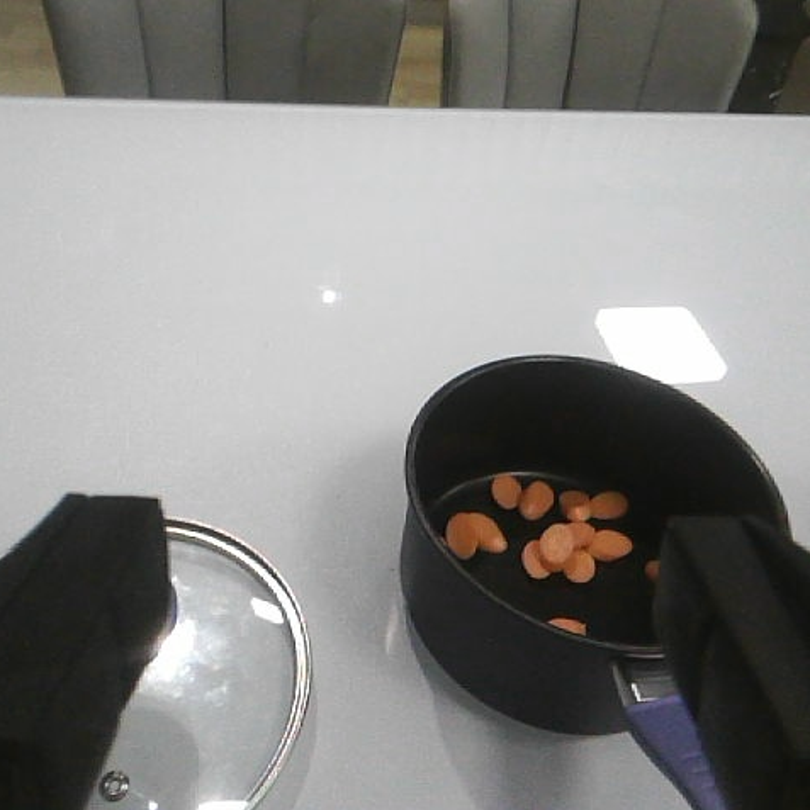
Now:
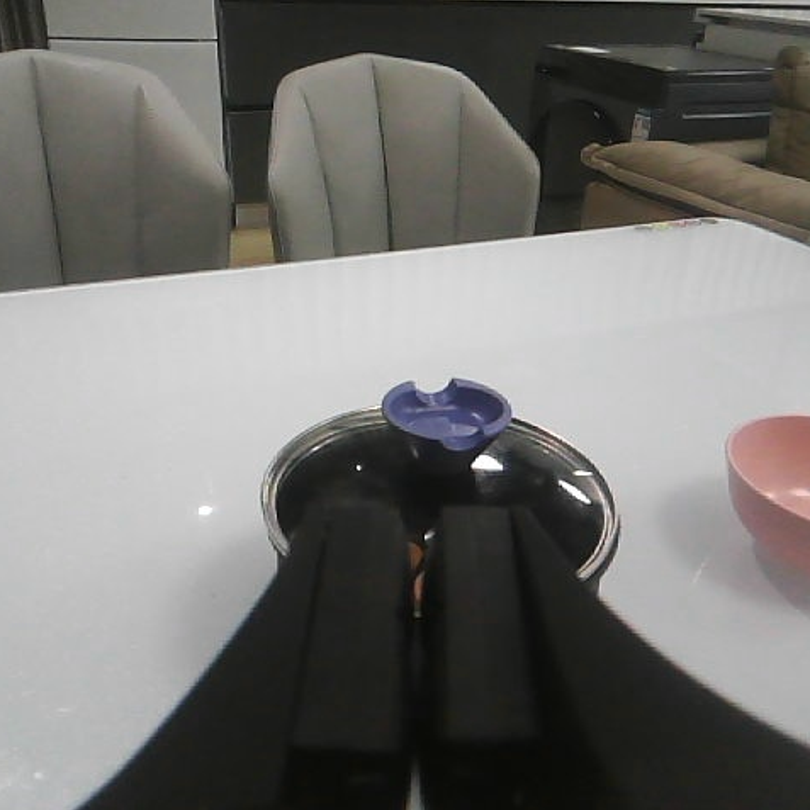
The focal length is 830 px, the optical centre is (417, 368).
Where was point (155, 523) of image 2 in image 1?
[293, 406]
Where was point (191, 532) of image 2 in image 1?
[326, 422]
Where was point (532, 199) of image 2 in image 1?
[741, 56]
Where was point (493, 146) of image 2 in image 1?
out of view
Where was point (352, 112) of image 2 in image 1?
out of view
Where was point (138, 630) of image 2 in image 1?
[266, 523]
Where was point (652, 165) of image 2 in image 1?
out of view
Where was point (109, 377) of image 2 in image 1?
[262, 224]
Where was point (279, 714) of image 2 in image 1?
on the gripper
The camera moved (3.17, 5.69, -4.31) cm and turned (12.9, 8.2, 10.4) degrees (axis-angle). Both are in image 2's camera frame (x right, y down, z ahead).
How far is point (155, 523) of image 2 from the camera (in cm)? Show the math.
Same point in image 1: (293, 406)
Lens distortion: small
Corrected for the turn = (293, 406) rotated by (-12.9, -8.2, -10.4) degrees = (188, 637)
Parallax in y = 637 - 523 = 114 px
Pixels from centre = 637 - 368 = 269 px
Depth = (focal length × move down - pixels from centre × move ahead) / parallax = (830 × 5.69 - 269 × (-4.31)) / 114 = (4722.7 - (-1159.39)) / 114 = 5882.09 / 114 = 51.6 cm
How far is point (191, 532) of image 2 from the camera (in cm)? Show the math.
Same point in image 1: (326, 422)
Lens distortion: small
Corrected for the turn = (326, 422) rotated by (-12.9, -8.2, -10.4) degrees = (226, 647)
Parallax in y = 647 - 532 = 115 px
Pixels from centre = 647 - 368 = 279 px
Depth = (focal length × move down - pixels from centre × move ahead) / parallax = (830 × 5.69 - 279 × (-4.31)) / 115 = (4722.7 - (-1202.49)) / 115 = 5925.19 / 115 = 51.5 cm
